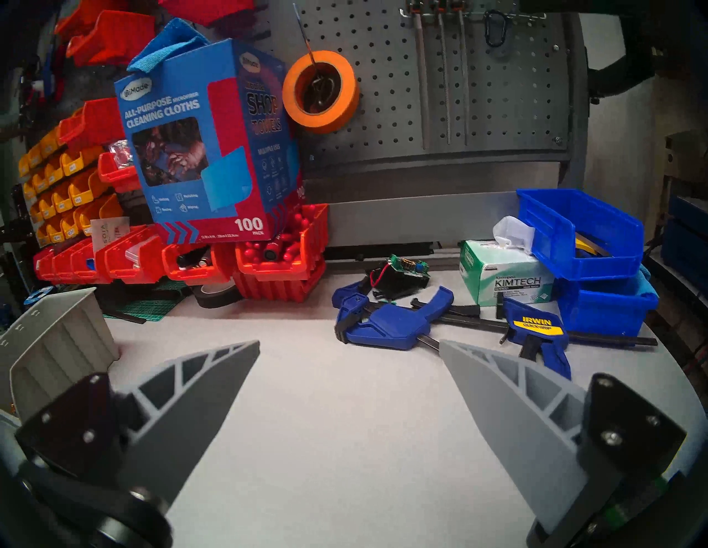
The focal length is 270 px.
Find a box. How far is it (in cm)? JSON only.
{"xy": [205, 122], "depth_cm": 28.5}
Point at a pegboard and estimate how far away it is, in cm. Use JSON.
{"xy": [517, 80], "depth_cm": 35.9}
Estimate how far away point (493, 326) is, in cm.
35.2
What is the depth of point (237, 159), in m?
0.30
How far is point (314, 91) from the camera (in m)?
0.40
